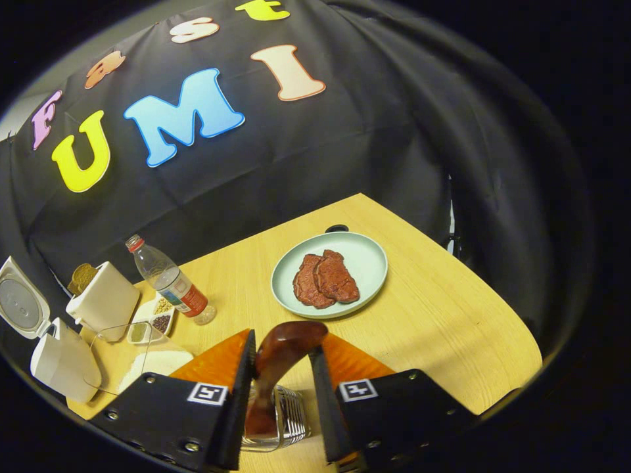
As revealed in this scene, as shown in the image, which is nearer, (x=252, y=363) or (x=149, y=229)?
(x=252, y=363)

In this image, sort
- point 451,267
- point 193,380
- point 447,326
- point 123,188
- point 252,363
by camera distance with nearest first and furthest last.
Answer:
point 193,380 < point 252,363 < point 447,326 < point 451,267 < point 123,188

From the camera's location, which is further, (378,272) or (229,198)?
(229,198)

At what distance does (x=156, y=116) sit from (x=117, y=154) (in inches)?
8.01

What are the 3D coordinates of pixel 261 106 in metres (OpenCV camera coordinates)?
(-0.139, -0.448, 0.512)

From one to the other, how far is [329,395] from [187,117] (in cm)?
74.3

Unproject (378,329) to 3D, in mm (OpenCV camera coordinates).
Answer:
(88, 135, 247)

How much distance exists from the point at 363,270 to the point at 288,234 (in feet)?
0.81

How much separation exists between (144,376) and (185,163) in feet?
2.17

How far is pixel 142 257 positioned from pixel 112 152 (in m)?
0.58

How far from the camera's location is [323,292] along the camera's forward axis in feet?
1.00

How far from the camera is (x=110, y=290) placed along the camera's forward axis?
1.104 feet

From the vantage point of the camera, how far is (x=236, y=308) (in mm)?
349

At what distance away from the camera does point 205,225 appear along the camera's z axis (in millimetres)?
624

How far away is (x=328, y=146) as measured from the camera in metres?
0.60

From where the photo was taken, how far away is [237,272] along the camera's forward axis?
445 mm

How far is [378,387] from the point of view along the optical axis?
65mm

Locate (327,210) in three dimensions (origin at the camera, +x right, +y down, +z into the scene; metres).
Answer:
(0.033, -0.080, 0.576)

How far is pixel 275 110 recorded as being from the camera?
0.53 meters

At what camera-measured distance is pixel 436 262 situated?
0.31 m

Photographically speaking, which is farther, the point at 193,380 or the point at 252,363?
the point at 252,363

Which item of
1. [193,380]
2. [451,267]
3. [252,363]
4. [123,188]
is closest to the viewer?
[193,380]

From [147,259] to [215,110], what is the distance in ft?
1.75
